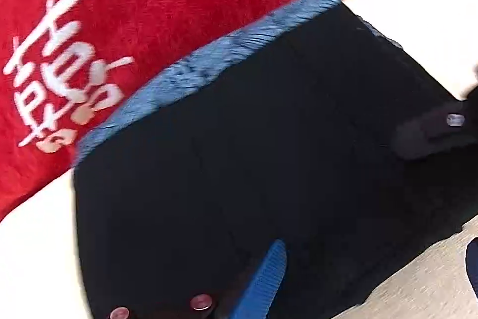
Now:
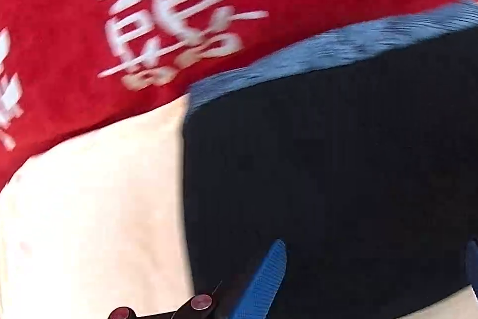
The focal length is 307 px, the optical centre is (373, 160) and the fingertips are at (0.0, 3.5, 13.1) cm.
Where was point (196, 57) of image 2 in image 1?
[89, 113]
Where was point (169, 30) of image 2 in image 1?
[58, 93]
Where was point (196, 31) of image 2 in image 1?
[78, 90]
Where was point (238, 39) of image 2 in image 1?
[118, 87]
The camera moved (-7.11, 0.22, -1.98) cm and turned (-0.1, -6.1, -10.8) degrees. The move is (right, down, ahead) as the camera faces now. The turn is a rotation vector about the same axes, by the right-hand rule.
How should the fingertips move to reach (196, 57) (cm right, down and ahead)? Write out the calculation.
Match in image 1: (89, 113)
Lens distortion: too large to triangulate
Estimated depth ≈ 24.1 cm
Right of the camera ≈ -16.6 cm
Down from the camera ≈ -9.6 cm
From the fingertips = (right, down, depth) - fingertips = (-16.6, -9.6, 24.1) - (0.0, 3.5, 13.1) = (-16.6, -13.1, 11.0) cm
Between the fingers? no
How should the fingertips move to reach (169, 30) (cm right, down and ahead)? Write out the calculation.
Match in image 1: (58, 93)
Lens distortion: too large to triangulate
Estimated depth ≈ 20.5 cm
Right of the camera ≈ -17.8 cm
Down from the camera ≈ -11.3 cm
From the fingertips = (right, down, depth) - fingertips = (-17.8, -11.3, 20.5) - (0.0, 3.5, 13.1) = (-17.8, -14.8, 7.4) cm
Between the fingers? no
